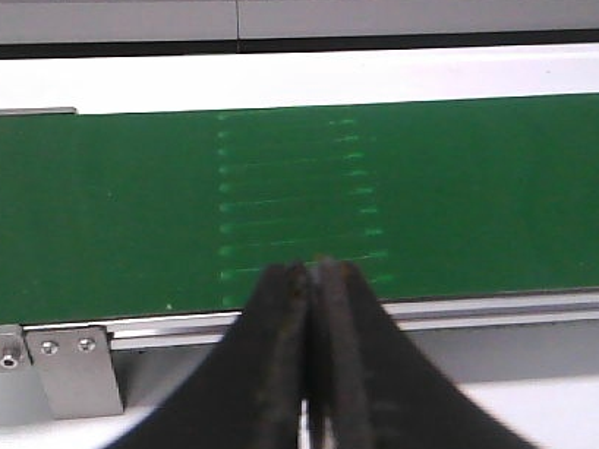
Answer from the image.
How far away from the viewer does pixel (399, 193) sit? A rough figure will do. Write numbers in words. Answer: thirty-eight centimetres
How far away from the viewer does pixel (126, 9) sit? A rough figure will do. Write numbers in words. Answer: fifty-six centimetres
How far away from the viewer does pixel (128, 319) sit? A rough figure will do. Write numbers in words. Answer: thirty-two centimetres
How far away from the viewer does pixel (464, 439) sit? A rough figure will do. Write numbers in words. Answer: seven centimetres
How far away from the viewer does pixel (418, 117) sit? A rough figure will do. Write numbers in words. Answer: forty-two centimetres
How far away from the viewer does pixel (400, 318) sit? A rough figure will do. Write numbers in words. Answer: thirty-four centimetres
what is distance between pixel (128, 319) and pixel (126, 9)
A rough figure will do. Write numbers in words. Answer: thirty-three centimetres
